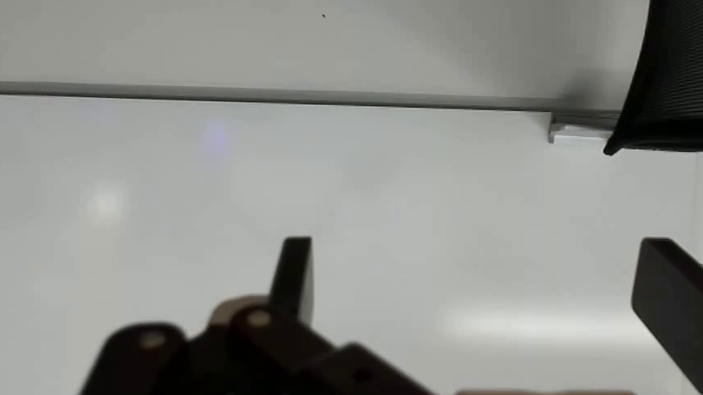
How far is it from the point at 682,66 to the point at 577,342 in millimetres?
568

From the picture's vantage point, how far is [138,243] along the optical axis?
1.181 meters

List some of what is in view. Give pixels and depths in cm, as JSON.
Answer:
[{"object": "whiteboard", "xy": [77, 224], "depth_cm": 117.8}]

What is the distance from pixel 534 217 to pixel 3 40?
1063mm

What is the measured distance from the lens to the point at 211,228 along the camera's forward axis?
1.176 meters

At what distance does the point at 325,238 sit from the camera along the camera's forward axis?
46.28 inches

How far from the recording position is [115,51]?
3.715 feet

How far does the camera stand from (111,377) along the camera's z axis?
9.8cm

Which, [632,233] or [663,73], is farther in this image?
[632,233]

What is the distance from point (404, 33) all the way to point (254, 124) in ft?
1.096

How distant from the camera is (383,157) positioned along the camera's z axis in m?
1.159

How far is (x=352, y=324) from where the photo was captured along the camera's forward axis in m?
1.195

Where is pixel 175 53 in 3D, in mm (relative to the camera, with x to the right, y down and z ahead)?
(-331, -272, 1134)

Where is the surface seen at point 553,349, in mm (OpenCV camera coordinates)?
(405, 306, 1200)

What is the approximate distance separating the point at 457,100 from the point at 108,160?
0.685m

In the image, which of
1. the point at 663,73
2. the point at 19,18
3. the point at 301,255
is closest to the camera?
the point at 301,255

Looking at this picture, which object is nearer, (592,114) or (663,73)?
(663,73)

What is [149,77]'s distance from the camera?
3.743ft
